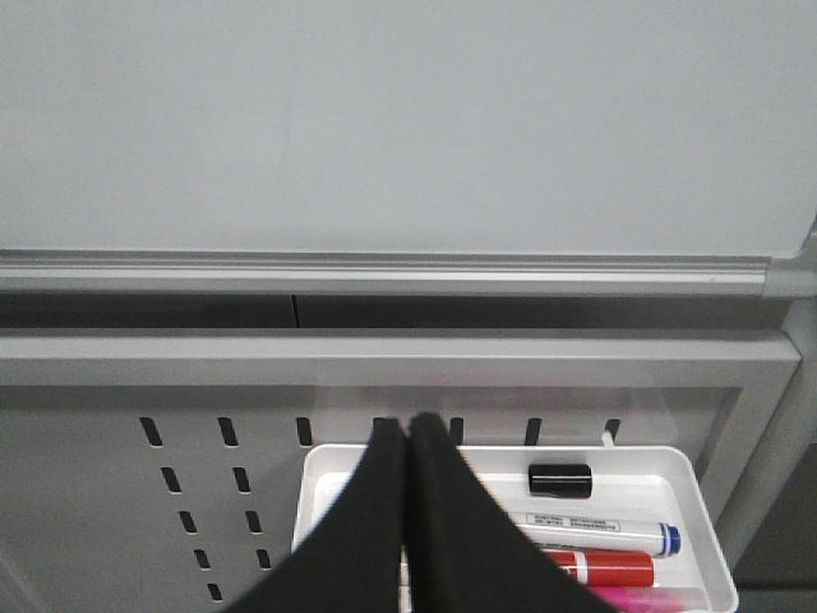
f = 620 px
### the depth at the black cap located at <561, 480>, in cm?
It's about 32.2 cm away.

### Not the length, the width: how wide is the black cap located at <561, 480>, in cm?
Somewhere near 1.8 cm.

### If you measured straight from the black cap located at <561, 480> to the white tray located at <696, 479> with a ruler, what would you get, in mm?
Straight line: 65 mm.

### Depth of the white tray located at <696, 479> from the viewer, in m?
0.311 m.

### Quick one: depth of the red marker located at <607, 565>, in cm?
Approximately 28.6 cm.

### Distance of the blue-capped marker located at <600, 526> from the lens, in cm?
Depth: 30.4 cm.

